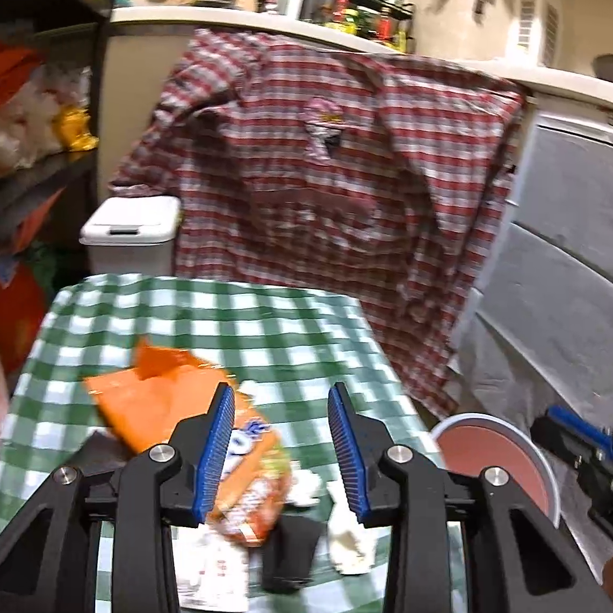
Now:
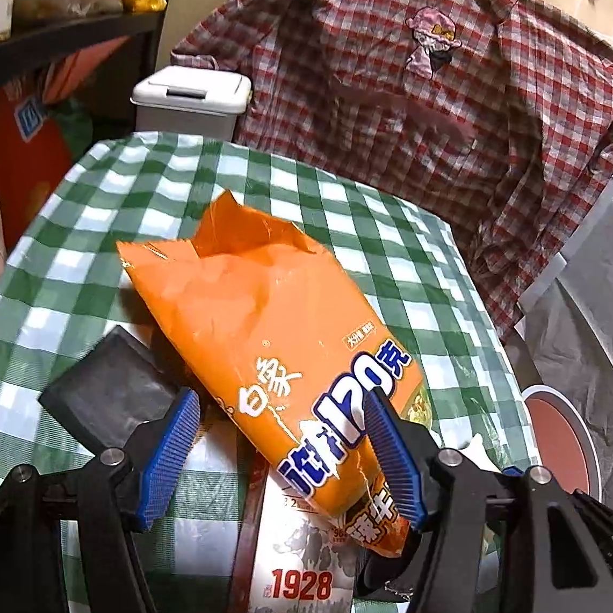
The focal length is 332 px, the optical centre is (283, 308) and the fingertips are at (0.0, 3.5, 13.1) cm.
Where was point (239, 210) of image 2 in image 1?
[153, 349]
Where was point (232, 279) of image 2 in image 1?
[156, 393]
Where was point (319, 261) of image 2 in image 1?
[208, 375]
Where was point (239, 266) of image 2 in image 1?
[160, 383]
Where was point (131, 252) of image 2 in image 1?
[96, 382]
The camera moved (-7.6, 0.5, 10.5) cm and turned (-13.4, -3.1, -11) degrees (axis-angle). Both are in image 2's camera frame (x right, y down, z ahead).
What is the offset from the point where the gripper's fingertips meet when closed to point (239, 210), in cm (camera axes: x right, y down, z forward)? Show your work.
Match in image 1: (153, 349)
Lens distortion: too large to triangulate
Depth ≈ 19.0 cm
Right of the camera ≈ -2.6 cm
Down from the camera ≈ -5.8 cm
From the fingertips = (right, down, depth) − fingertips = (-2.6, -5.8, 19.0) − (0.0, 3.5, 13.1) = (-2.6, -9.3, 5.9) cm
Would the fingertips close on that exact spot? no
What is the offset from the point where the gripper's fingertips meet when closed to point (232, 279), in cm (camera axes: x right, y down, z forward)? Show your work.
Match in image 1: (156, 393)
Lens distortion: too large to triangulate
Depth ≈ 16.9 cm
Right of the camera = (x − centre x) × depth / focal length = (232 − 283) × 16.9 / 332 = -2.6 cm
Down from the camera = (y − centre y) × depth / focal length = (279 − 308) × 16.9 / 332 = -1.5 cm
From the fingertips = (right, down, depth) − fingertips = (-2.6, -1.5, 16.9) − (0.0, 3.5, 13.1) = (-2.6, -5.0, 3.8) cm
Would the fingertips close on that exact spot? no
